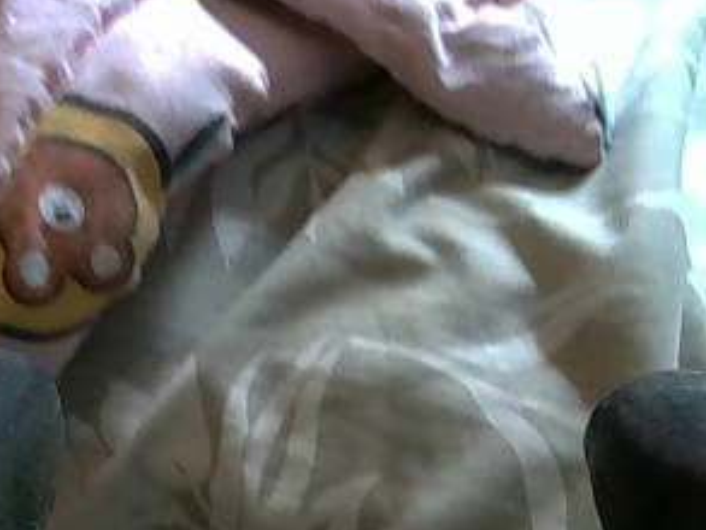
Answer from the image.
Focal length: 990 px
Find the distance between the spot at pixel (637,338) and the camera. Give it in inches. Return JSON.
Answer:
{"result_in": 12.5}
Depth reading at the spot at pixel (502,97) (inches)? Return JSON.
Answer:
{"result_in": 14.1}
Any idea how far the spot at pixel (637,338) is from the spot at pixel (295,121) (inches)? Return JSON.
Answer:
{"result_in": 5.6}
Give the depth of the spot at pixel (295,121) relative to the camera. Give it in inches. Return JSON.
Answer:
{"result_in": 14.3}
Please report the distance between the lens and the spot at pixel (355,321). Give it in inches. Return JSON.
Answer:
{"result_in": 12.8}
Say the depth of the spot at pixel (466,449). Give it in inches. Return JSON.
Answer:
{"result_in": 12.0}
Measure the spot at pixel (355,321) to the spot at pixel (545,249), straight line. Give it in inches. Return JSON.
Answer:
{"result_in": 2.7}
